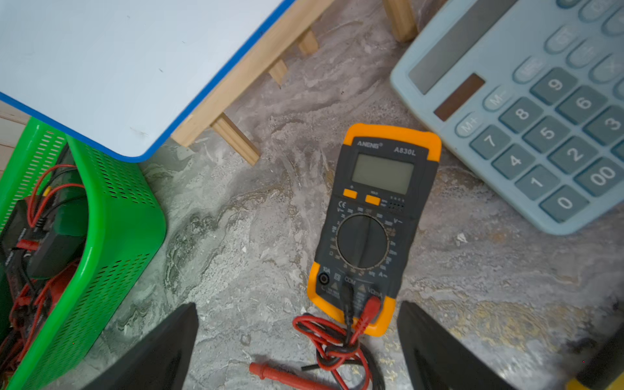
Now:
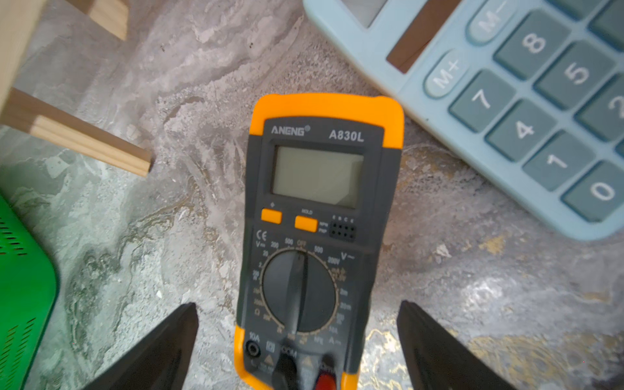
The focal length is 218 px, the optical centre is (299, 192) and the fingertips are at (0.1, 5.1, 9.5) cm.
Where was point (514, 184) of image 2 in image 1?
[509, 193]
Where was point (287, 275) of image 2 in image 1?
[356, 230]
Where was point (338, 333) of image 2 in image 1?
[385, 269]
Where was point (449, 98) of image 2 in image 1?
[470, 138]
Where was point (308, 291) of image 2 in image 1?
[369, 241]
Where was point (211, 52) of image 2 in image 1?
[314, 93]
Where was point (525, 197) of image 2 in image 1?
[516, 202]
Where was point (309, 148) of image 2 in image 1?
[379, 156]
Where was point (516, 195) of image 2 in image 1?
[511, 201]
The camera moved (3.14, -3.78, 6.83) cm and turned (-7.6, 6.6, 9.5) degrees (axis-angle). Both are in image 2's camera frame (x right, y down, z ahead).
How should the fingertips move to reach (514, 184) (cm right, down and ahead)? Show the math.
Match in image 1: (509, 193)
Lens distortion: small
Without the rotation = (509, 193) rotated by (7.6, -6.6, -9.5) degrees = (464, 135)
Parallax in x = 464 − 514 = -50 px
Pixels from centre = 464 − 299 = 165 px
Depth = (focal length × move right − pixels from centre × move ahead) ÷ parallax = (218 × 3.14 − 165 × 6.83) ÷ (-50) = (684.52 − 1126.95) ÷ (-50) = -442.43 ÷ (-50) = 8.8 cm
Right of the camera = (x − centre x) × depth ÷ focal length = (514 − 299) × 8.8 ÷ 218 = 8.7 cm
Down from the camera = (y − centre y) × depth ÷ focal length = (184 − 192) × 8.8 ÷ 218 = -0.3 cm
From the fingertips = (right, down, depth) − fingertips = (8.7, -0.3, 8.8) − (0.1, 5.1, 9.5) = (8.6, -5.4, -0.7) cm
Would the fingertips close on that exact spot? no
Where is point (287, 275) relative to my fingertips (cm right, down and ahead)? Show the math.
Match in image 1: (356, 230)
Lens distortion: small
Without the rotation = (356, 230) rotated by (7.6, -6.6, -9.5) degrees = (332, 193)
Parallax in y = 193 − 275 = -82 px
Pixels from centre = 193 − 192 = 1 px
Depth = (focal length × move down − pixels from centre × move ahead) ÷ parallax = (218 × (-3.78) − 1 × 6.83) ÷ (-82) = (-824.04 − 6.83) ÷ (-82) = -830.87 ÷ (-82) = 10.1 cm
Right of the camera ≈ -0.6 cm
Down from the camera ≈ 3.6 cm
From the fingertips = (right, down, depth) − fingertips = (-0.6, 3.6, 10.1) − (0.1, 5.1, 9.5) = (-0.7, -1.5, 0.6) cm
Would the fingertips close on that exact spot? maybe
